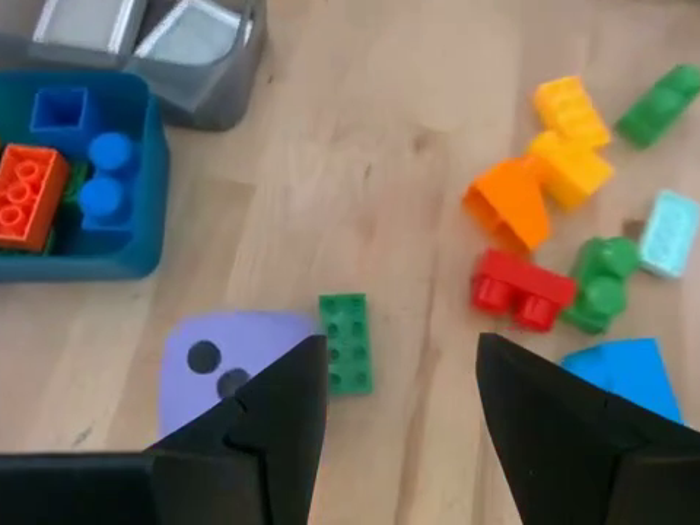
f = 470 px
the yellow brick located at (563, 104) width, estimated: 3.9 cm.
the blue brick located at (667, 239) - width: 3.6 cm.
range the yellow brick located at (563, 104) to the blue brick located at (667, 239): 12.8 cm.
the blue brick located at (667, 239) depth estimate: 34.4 cm.
